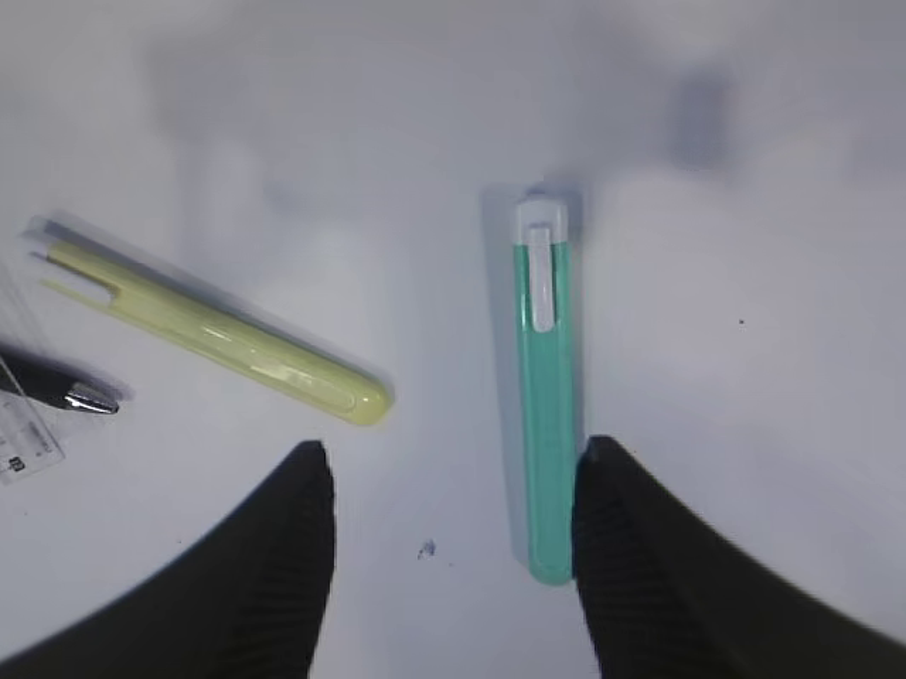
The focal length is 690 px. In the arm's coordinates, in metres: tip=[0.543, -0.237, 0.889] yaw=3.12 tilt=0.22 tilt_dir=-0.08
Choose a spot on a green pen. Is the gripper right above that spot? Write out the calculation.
Green pen: at (545, 410)
Where the gripper would land: (508, 288)
Error right in the picture ~ 0.013 m
Error up in the picture ~ -0.037 m
Picture right, in the arm's axes = (cos(yaw), sin(yaw)) = (cos(3.12), sin(3.12)) = (-1.000, 0.022)
Picture up, in the arm's axes = (-sin(yaw), cos(yaw)) = (-0.022, -1.000)
Move = error right * picture right + error up * picture up = 0.013 * (-1.000, 0.022) + (-0.037) * (-0.022, -1.000) = (-0.012, 0.037) m
Goal = tip + move = (0.543, -0.237) + (-0.012, 0.037) = (0.531, -0.200) m
Distance to move = sqrt((-0.012)**2 + 0.037**2) = 0.039 m
Lined up (within 0.02 m)? 0.039 >= 0.02, so no
